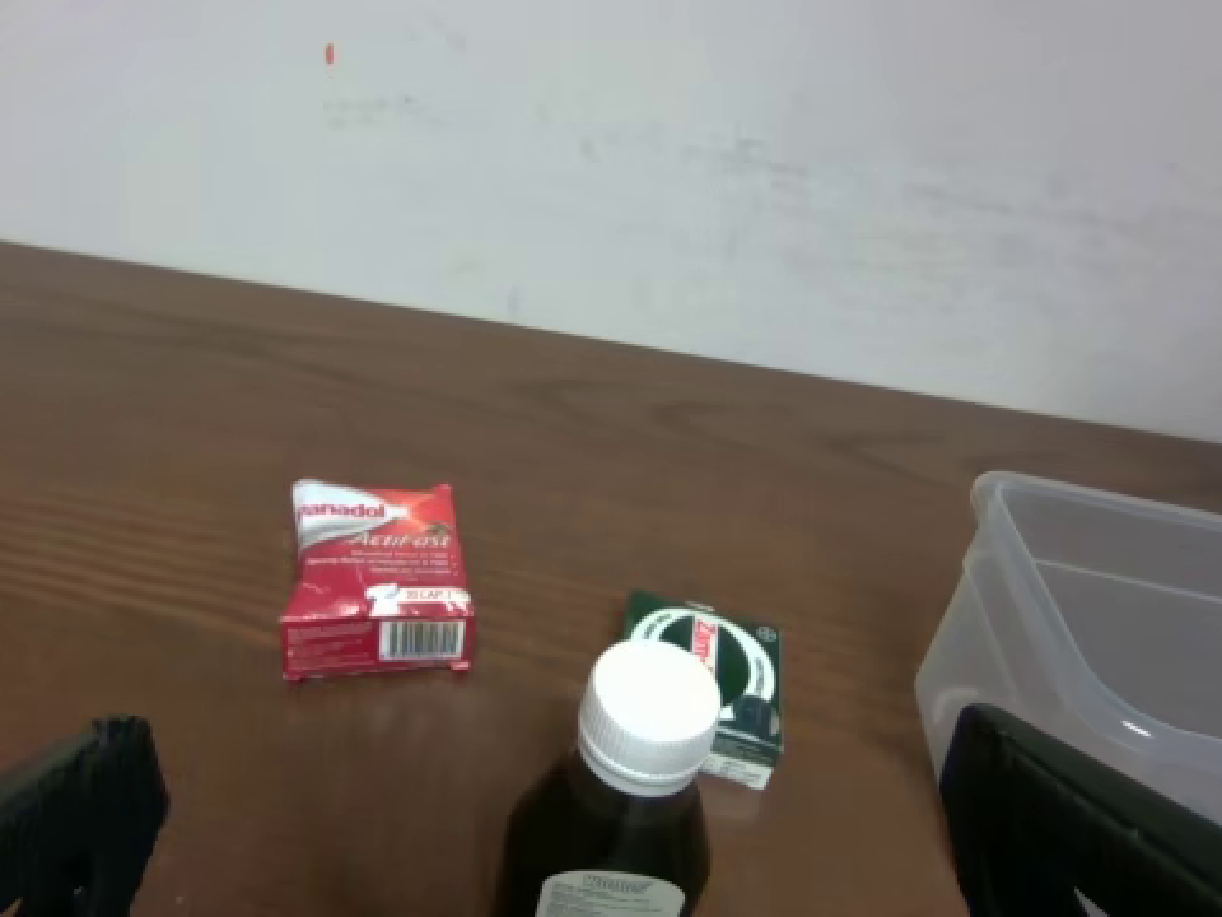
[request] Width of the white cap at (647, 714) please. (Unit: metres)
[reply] 0.028 metres
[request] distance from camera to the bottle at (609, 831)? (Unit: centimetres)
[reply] 18.6 centimetres
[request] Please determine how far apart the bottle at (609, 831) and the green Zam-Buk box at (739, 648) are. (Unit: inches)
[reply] 5.7 inches
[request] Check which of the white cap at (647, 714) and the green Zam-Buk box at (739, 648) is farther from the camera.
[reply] the green Zam-Buk box
